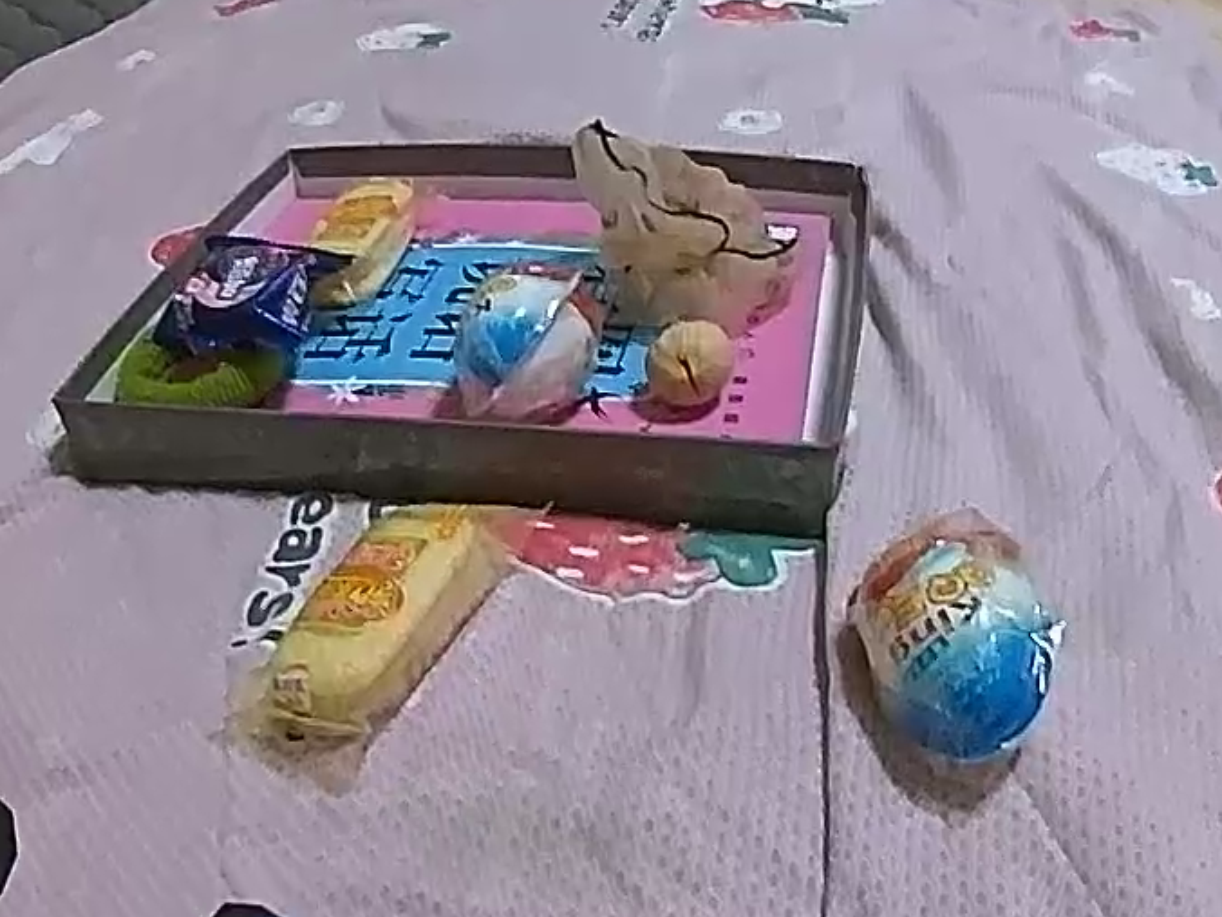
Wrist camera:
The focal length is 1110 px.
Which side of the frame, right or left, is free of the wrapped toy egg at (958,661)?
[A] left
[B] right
A
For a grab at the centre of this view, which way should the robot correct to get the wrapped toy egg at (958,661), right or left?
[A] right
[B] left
A
